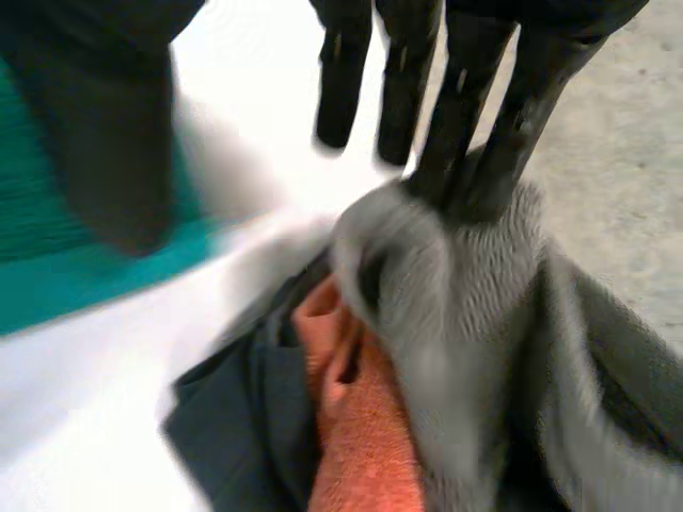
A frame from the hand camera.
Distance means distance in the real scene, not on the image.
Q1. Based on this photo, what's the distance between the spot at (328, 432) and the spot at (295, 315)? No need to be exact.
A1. Straight line: 5 cm.

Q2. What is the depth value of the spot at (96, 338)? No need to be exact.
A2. Around 15 cm.

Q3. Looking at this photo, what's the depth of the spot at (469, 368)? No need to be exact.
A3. 12 cm from the camera.

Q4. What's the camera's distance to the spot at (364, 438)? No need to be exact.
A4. That's 14 cm.

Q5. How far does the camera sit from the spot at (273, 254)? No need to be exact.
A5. It's roughly 25 cm from the lens.

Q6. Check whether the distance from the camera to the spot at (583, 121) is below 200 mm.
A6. Nope.

